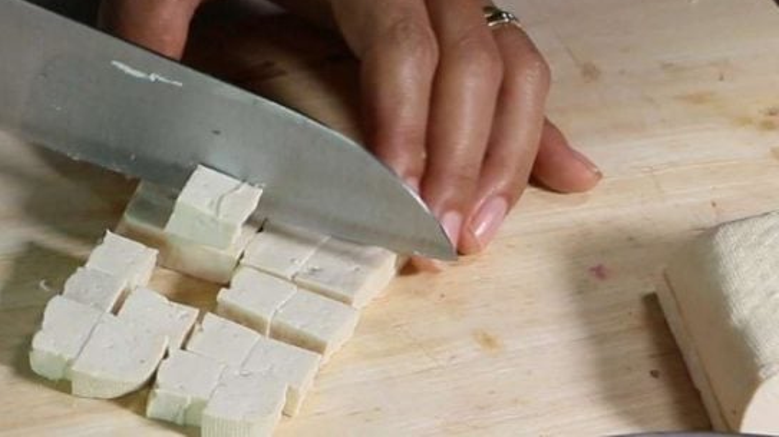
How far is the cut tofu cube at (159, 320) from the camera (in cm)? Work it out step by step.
Endpoints: (125, 297), (189, 333)
True size ≈ 1.9 cm
Size in pixels = √((189 - 125)² + (333 - 297)²) = 73 px
Focal length ≈ 2700 px
Distance = focal length × true size / size in pixels = 2700 × 1.9 / 73 = 70.3 cm
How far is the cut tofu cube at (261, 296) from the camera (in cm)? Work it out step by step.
Endpoints: (219, 291), (274, 316)
True size ≈ 1.6 cm
Size in pixels = √((274 - 219)² + (316 - 291)²) = 60 px
Distance = focal length × true size / size in pixels = 2700 × 1.6 / 60 = 72.0 cm
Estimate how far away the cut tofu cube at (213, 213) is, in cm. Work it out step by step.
Endpoints: (178, 193), (249, 220)
True size ≈ 2.0 cm
Size in pixels = √((249 - 178)² + (220 - 193)²) = 76 px
Distance = focal length × true size / size in pixels = 2700 × 2.0 / 76 = 71.1 cm
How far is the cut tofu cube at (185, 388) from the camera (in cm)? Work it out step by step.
Endpoints: (195, 352), (171, 422)
True size ≈ 1.9 cm
Size in pixels = √((195 - 171)² + (422 - 352)²) = 74 px
Distance = focal length × true size / size in pixels = 2700 × 1.9 / 74 = 69.3 cm
